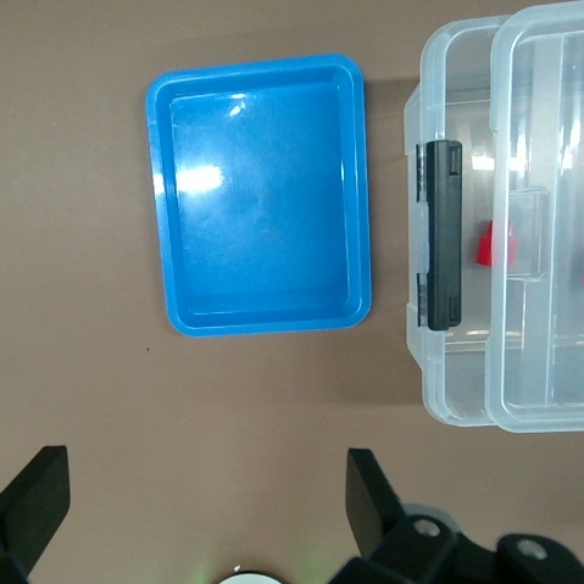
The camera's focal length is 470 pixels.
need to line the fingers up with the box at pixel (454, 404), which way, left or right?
right

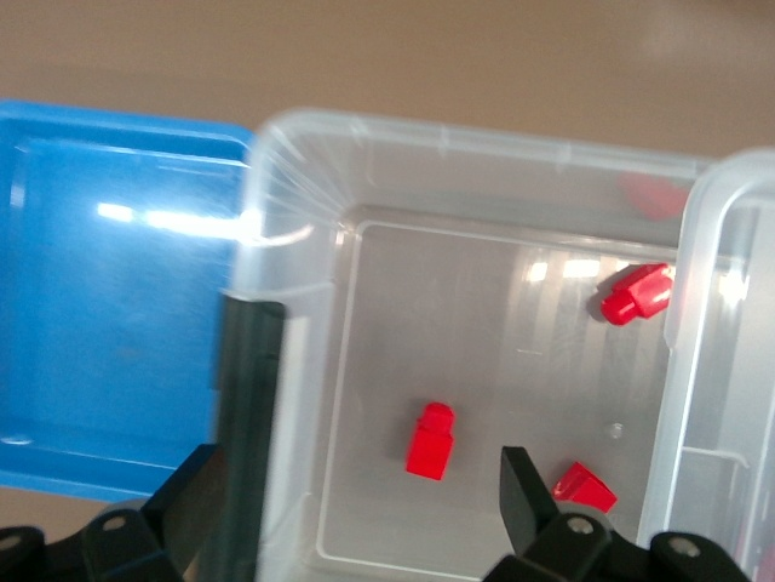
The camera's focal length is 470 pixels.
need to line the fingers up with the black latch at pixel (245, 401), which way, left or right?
left

